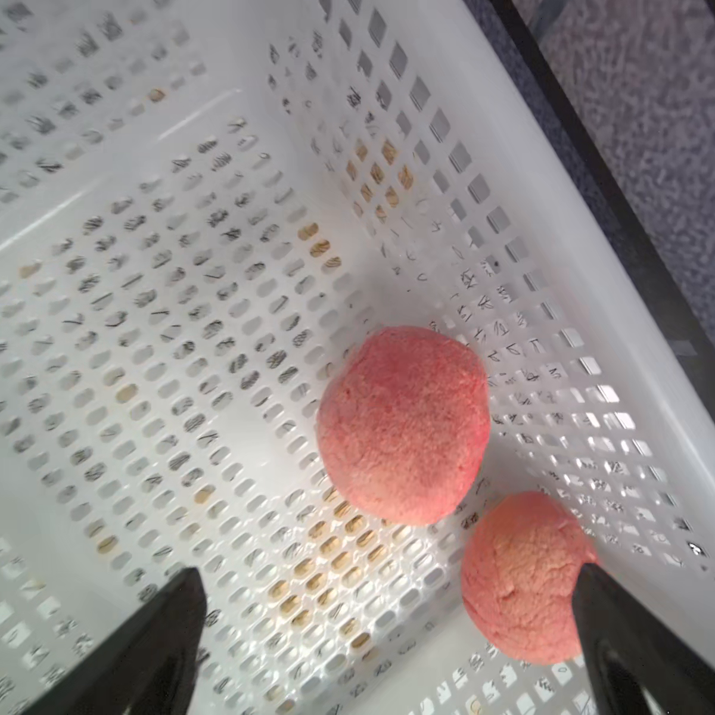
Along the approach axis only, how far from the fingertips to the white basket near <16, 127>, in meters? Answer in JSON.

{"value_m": 0.115}

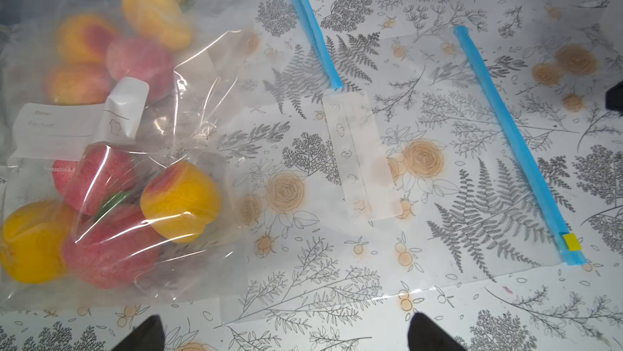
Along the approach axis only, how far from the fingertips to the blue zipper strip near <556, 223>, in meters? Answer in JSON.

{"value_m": 0.129}

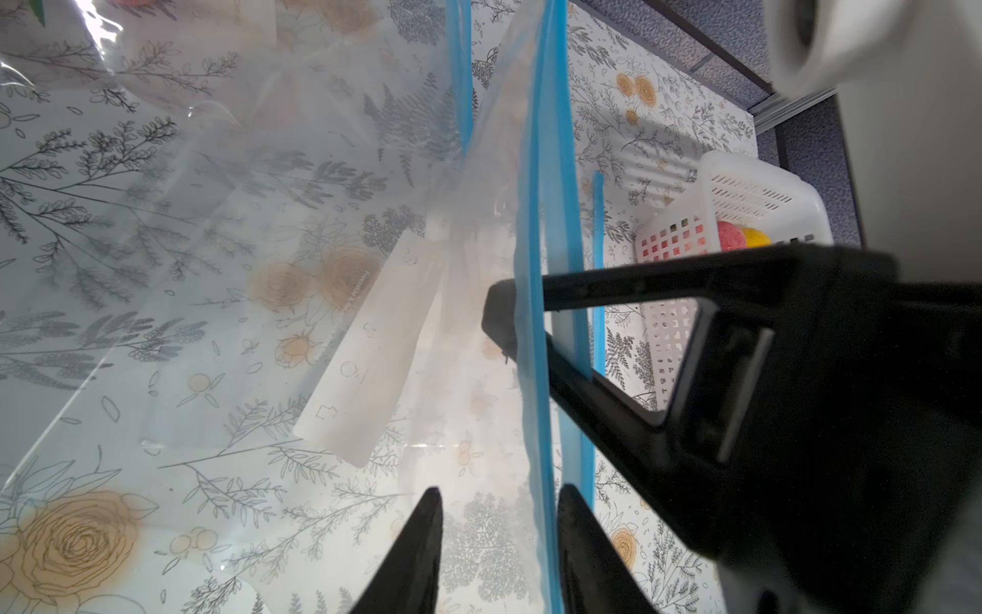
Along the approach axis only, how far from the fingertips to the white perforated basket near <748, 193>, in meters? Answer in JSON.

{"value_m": 0.312}

